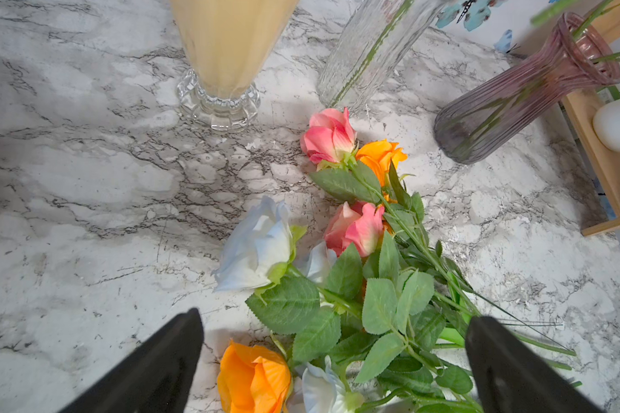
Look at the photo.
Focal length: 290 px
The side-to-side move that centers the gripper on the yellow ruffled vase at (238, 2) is 6.1 cm left.
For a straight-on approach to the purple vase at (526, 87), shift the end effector 23.9 cm right and 0.9 cm up.
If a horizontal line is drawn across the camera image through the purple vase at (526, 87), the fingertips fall below it.
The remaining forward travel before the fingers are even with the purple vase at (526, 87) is 29.4 cm.
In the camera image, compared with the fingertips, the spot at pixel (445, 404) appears lower.
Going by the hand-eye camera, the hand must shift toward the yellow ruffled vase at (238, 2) up.
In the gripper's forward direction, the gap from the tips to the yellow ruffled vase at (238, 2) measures 14.7 cm.
